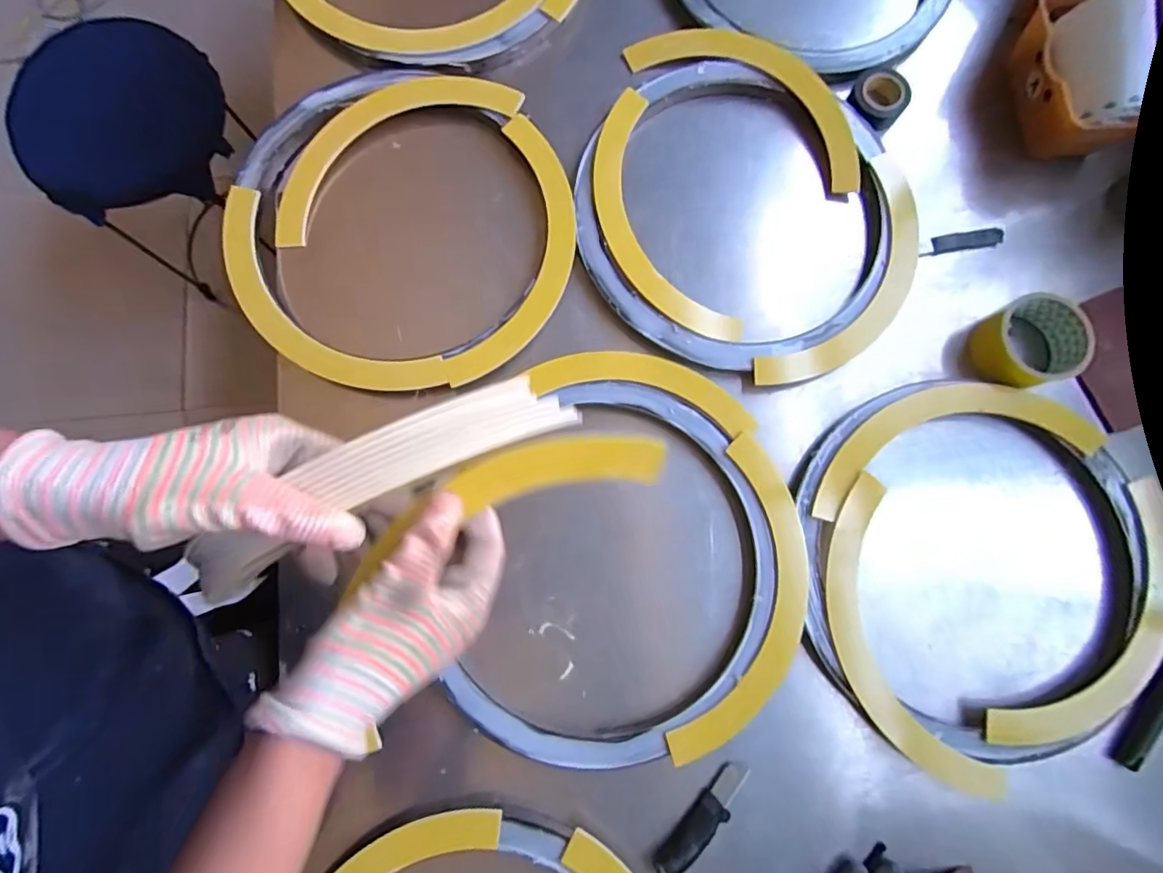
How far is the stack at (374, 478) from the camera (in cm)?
31.8
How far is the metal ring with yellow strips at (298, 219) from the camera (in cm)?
53.4
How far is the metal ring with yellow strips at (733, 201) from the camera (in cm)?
55.0
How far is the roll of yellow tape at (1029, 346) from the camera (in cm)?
52.5
